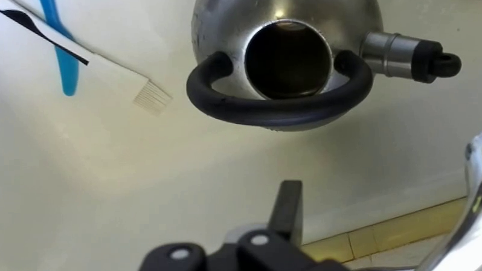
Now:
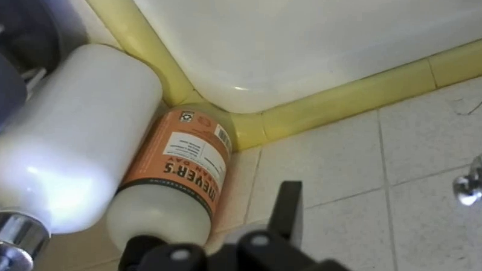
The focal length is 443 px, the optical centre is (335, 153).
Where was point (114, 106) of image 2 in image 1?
out of view
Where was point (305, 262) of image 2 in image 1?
on the gripper
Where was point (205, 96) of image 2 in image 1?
out of view
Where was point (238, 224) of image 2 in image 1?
out of view
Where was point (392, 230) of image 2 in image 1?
out of view
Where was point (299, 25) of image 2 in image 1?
[119, 233]
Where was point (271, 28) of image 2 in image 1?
[97, 233]
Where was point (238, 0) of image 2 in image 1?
[73, 206]
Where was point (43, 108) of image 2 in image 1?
out of view
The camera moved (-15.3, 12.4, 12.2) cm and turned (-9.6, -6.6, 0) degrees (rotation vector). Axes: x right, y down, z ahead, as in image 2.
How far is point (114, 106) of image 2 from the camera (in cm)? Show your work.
Match in image 1: out of view, so can't triangulate
Depth by eye ≈ 29.5 cm
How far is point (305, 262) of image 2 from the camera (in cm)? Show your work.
Match in image 1: it moves with the camera, so can't triangulate
Depth by eye ≈ 10.0 cm
